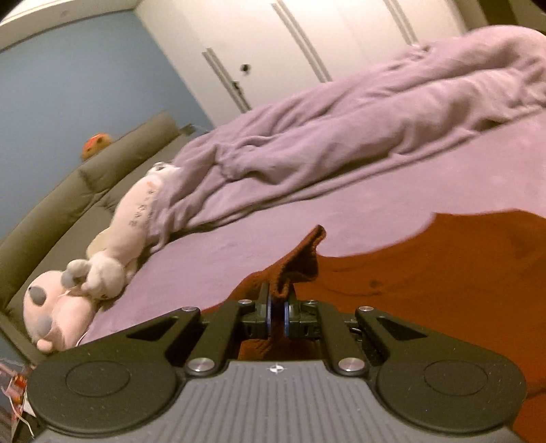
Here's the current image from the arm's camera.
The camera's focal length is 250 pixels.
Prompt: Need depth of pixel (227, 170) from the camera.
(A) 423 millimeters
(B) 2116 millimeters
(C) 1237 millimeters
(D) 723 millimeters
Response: (D) 723 millimeters

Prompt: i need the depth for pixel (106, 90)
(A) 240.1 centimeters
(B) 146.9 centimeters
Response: (B) 146.9 centimeters

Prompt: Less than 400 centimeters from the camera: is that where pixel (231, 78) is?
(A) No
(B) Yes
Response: (B) Yes

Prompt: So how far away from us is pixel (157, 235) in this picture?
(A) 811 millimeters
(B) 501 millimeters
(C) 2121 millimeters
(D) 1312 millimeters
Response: (A) 811 millimeters

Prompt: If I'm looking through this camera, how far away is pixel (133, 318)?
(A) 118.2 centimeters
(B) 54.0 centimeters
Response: (B) 54.0 centimeters

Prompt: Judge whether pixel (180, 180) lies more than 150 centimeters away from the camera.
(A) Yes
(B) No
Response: (B) No

